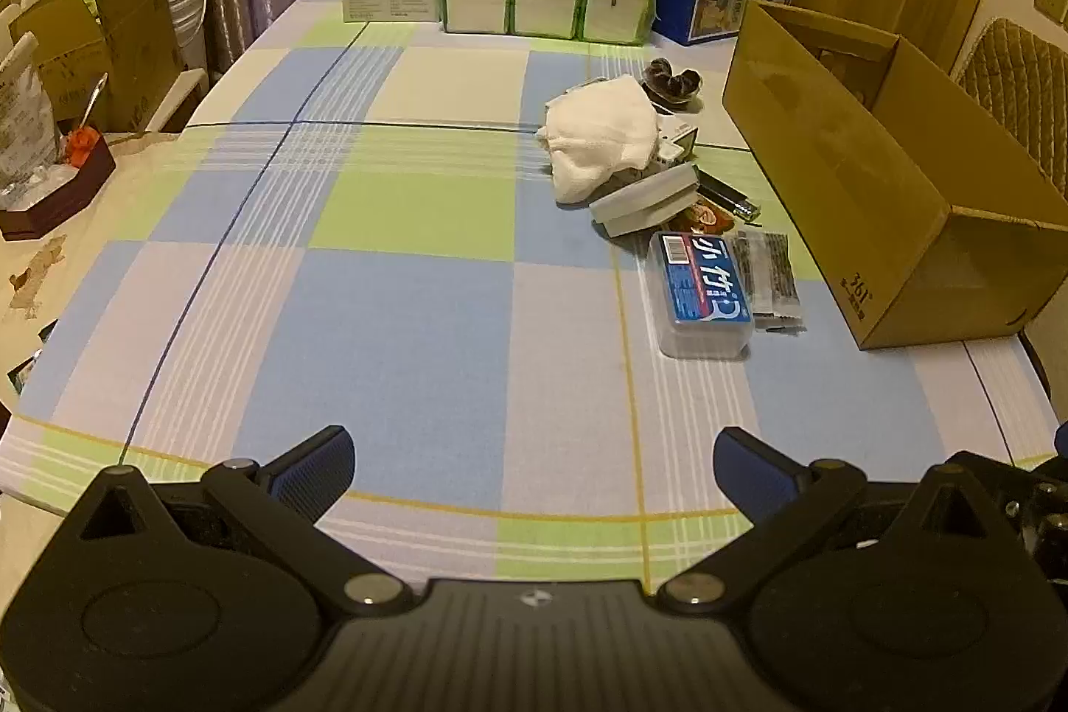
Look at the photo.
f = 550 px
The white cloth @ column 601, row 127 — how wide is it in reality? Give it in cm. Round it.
Around 9 centimeters across.
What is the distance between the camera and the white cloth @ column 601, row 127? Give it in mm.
The camera is 398 millimeters from the white cloth @ column 601, row 127.
